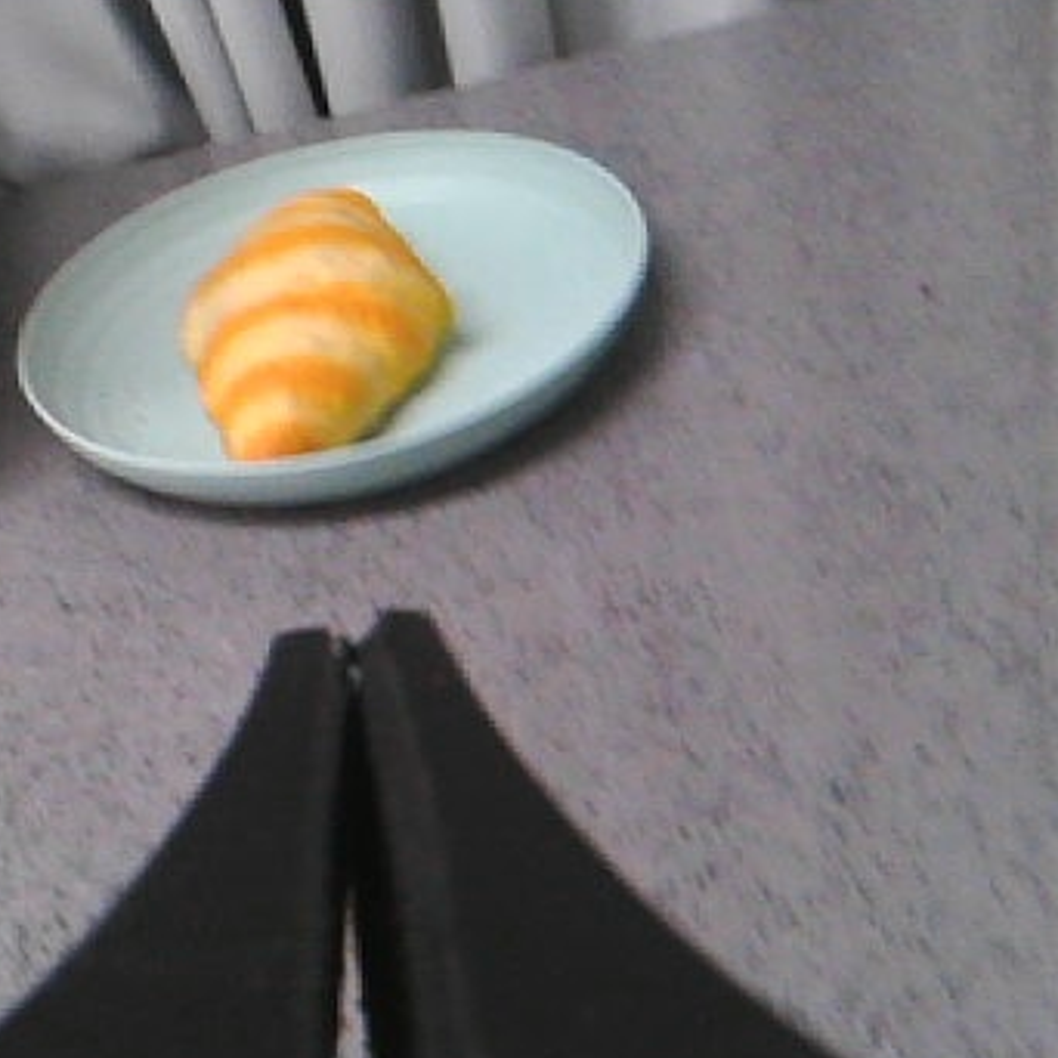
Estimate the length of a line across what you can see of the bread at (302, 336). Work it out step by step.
Physical size: about 7.9 cm
Opposite edges: (210, 414), (409, 246)
Size in pixels = sqrt((409 - 210)^2 + (414 - 246)^2) = 260 px
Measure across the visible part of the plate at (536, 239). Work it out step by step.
Physical size: about 19.4 cm
Opposite edges: (30, 396), (648, 242)
Size in pixels = sqrt((648 - 30)^2 + (396 - 242)^2) = 637 px
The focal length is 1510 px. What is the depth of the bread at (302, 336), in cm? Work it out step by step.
Distance = focal length * physical size / size in pixels = 1510 * 7.9 / 260 = 45.9 cm
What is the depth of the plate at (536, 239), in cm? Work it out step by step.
Distance = focal length * physical size / size in pixels = 1510 * 19.4 / 637 = 46.0 cm
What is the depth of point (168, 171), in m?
0.649
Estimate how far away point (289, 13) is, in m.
0.681
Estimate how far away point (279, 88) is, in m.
0.669
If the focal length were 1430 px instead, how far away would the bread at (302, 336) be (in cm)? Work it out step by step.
Distance = focal length * physical size / size in pixels = 1430 * 7.9 / 260 = 43.5 cm
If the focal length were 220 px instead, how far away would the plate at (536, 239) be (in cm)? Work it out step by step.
Distance = focal length * physical size / size in pixels = 220 * 19.4 / 637 = 6.7 cm
